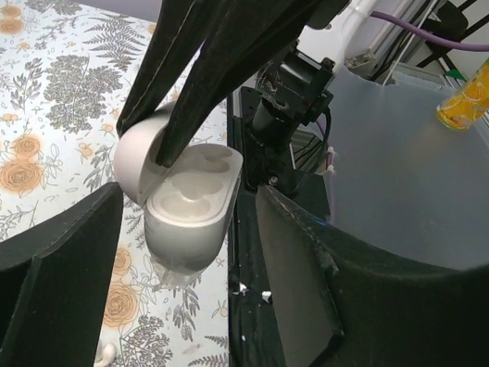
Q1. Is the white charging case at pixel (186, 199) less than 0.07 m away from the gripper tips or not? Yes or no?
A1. Yes

